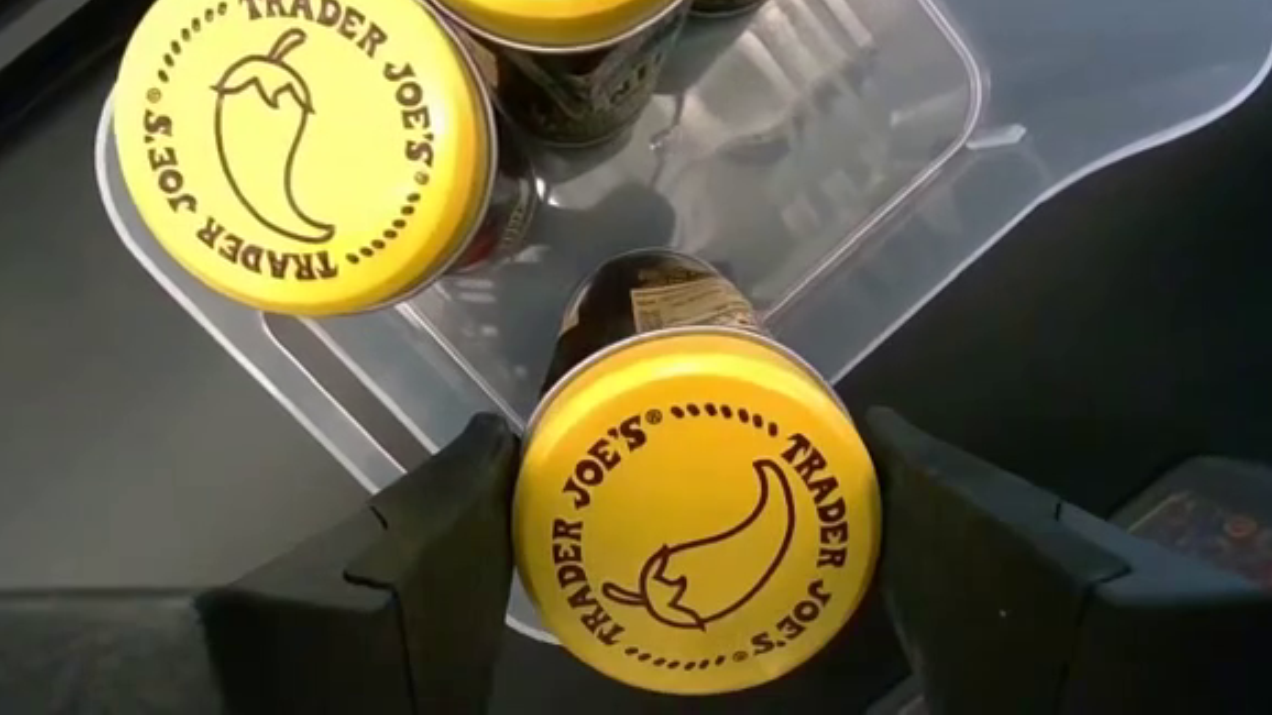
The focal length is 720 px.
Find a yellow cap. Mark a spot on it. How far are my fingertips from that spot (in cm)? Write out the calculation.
Where the fingertips would meet: pixel (684, 451), depth ~ 11.0 cm
Yellow cap: pixel (306, 150), depth ~ 8.2 cm
Ahead = object depth - fingertip depth = 8.2 - 11.0 = -2.8 cm
Right of the fingertips ~ -4.6 cm
Down from the fingertips ~ -3.9 cm
Straight-line distance = sqrt(ahead**2 + right**2 + down**2) = sqrt((-2.8)**2 + (-4.6)**2 + (-3.9)**2) = 6.6 cm
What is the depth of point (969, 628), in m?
0.074
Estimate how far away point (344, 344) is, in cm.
20.6
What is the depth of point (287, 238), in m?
0.083
